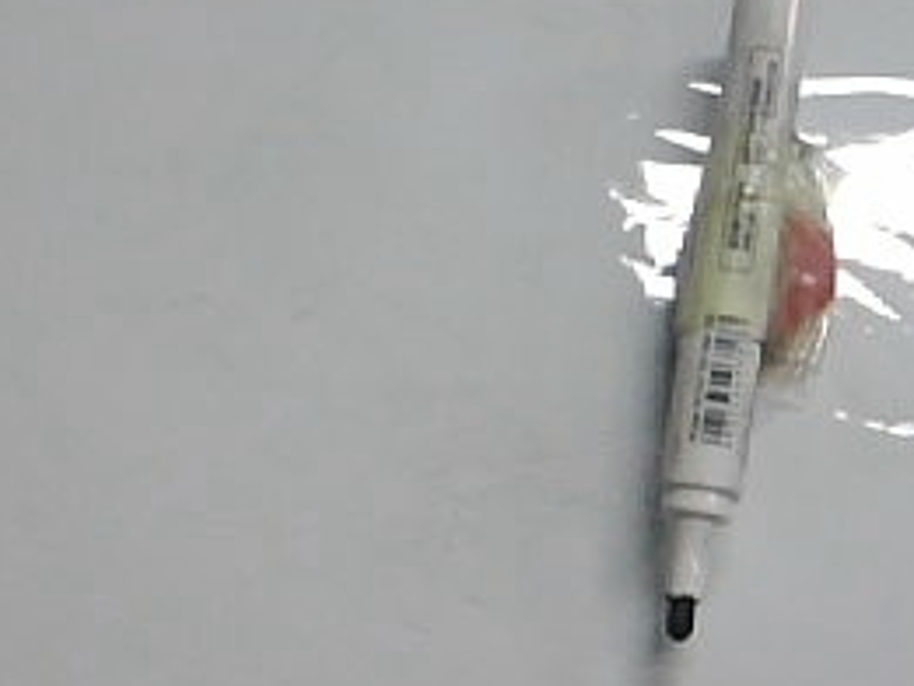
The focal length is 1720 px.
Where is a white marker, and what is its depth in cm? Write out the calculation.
Location: (726, 285)
Endpoints: (681, 270), (774, 284)
Span in pixels = √((774 − 681)² + (284 − 270)²) = 94 px
Physical span ≈ 1.7 cm
Depth = focal length × physical span / span in pixels = 1720 × 1.7 / 94 = 31.1 cm
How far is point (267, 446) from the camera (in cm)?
32.1
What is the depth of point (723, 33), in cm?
35.4
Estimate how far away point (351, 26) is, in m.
0.353
